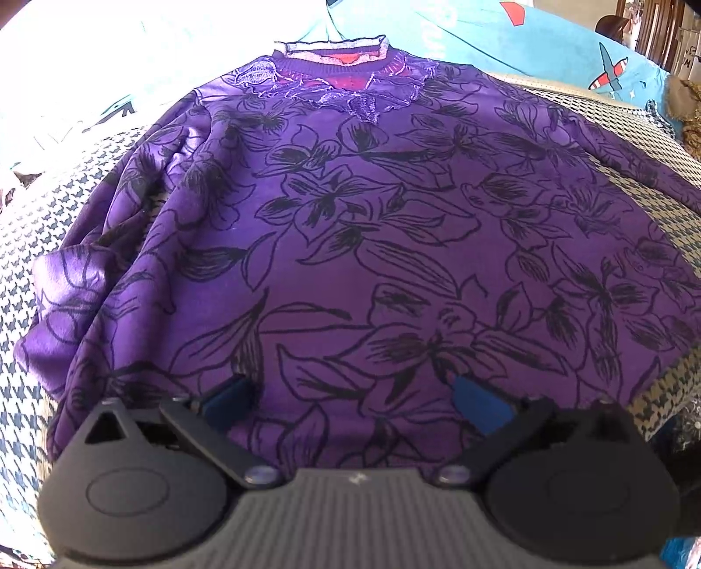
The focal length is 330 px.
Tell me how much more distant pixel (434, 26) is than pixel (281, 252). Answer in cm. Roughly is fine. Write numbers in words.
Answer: Eighteen centimetres.
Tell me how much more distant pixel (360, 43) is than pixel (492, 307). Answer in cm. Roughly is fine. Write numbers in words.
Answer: Nineteen centimetres.
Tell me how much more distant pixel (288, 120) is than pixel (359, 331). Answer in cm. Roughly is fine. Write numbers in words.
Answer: Twelve centimetres.
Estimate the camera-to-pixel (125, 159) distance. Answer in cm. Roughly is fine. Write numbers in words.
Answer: Twenty-five centimetres.
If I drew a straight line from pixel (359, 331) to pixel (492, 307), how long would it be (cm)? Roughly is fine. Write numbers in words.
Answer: Seven centimetres.
